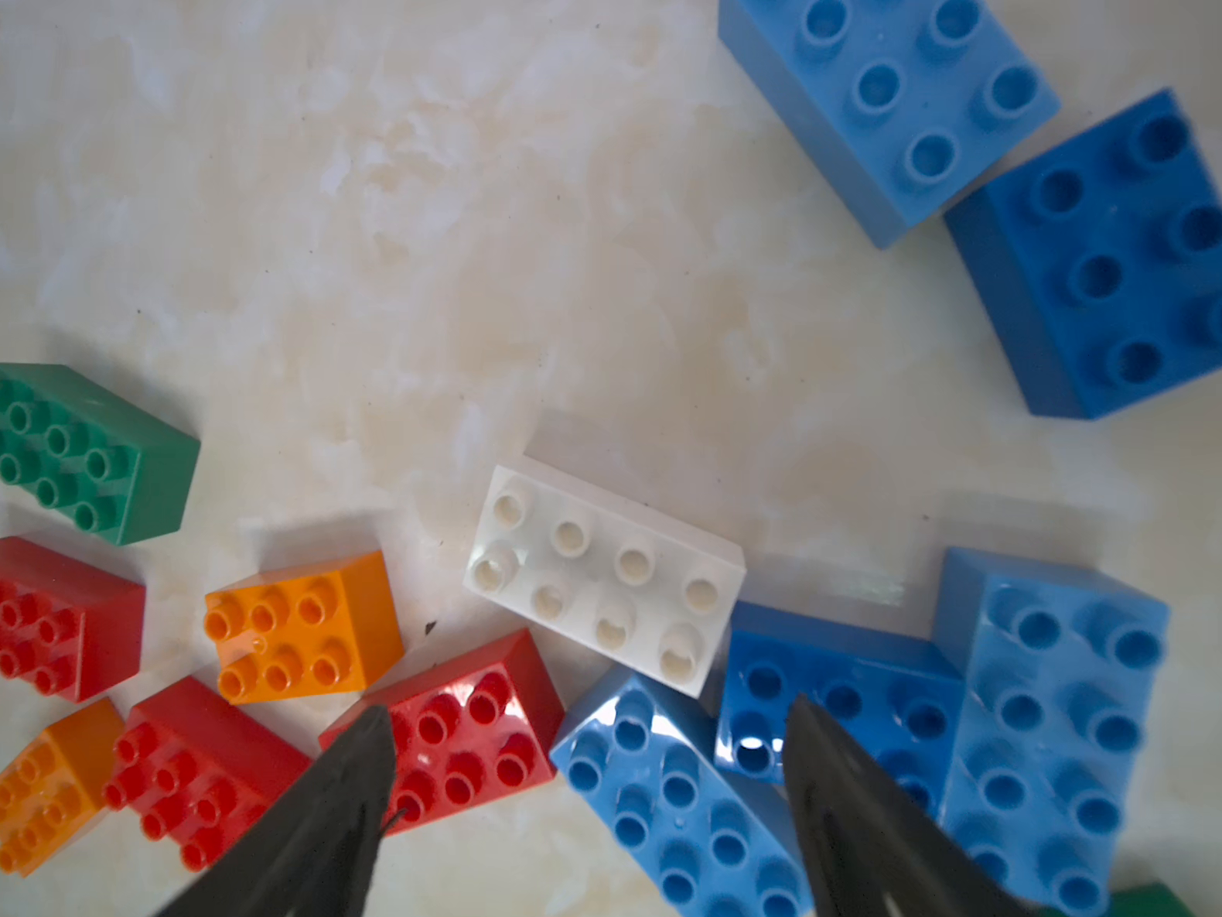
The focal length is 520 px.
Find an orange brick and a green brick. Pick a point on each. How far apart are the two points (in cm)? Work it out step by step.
Orange brick: at (302, 627), depth: about 14.7 cm
Green brick: at (107, 466), depth: about 15.2 cm
Difference across the image: about 7.4 cm
Depth difference = 15.2 - 14.7 = 0.5 cm
Straight-line distance = sqrt(difference across the image^2 + depth difference^2) = sqrt(7.4^2 + 0.5^2) = 7.4 cm
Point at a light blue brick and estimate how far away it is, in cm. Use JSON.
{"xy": [906, 91], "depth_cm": 10.4}
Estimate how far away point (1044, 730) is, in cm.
10.5
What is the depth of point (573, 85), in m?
0.137
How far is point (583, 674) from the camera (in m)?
0.150
